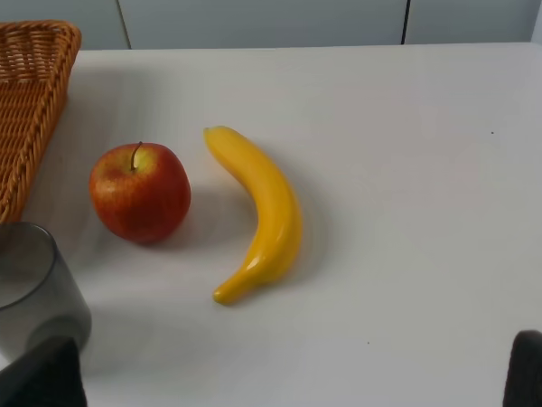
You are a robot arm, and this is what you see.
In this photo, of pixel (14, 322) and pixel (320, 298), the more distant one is pixel (320, 298).
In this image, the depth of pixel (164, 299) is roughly 16.9 in.
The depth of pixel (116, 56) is 25.5 in.
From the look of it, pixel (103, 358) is 15.7 in from the camera.
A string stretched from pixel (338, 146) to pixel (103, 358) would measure 11.1 in.
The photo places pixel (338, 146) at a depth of 21.0 in.
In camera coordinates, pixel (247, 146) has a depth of 19.5 in.
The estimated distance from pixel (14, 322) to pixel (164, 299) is 4.8 in.
